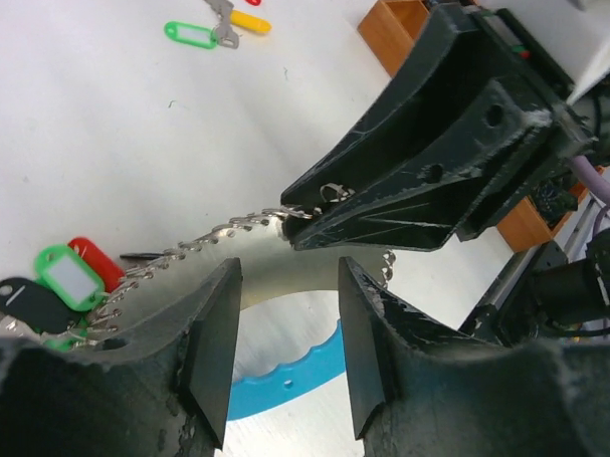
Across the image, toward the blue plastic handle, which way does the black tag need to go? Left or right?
right
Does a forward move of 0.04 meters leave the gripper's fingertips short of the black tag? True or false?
False
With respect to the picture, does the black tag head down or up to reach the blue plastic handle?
down
